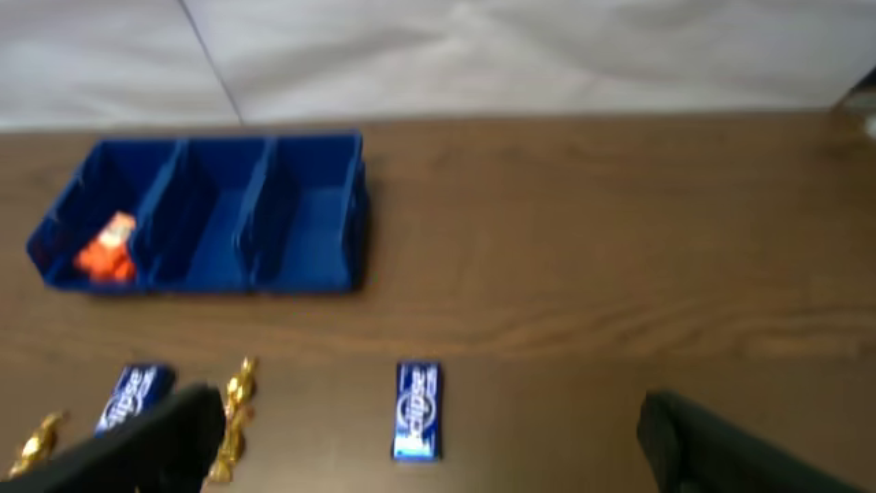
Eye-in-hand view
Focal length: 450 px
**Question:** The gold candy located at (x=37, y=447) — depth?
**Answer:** 36.6 centimeters.

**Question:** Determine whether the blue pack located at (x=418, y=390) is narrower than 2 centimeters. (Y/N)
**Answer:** N.

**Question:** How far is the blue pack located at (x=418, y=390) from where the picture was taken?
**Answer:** 36.6 centimeters.

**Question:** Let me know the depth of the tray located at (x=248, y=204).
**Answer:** 42.0 centimeters.

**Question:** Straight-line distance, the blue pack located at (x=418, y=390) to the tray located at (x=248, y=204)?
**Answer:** 23.2 centimeters.

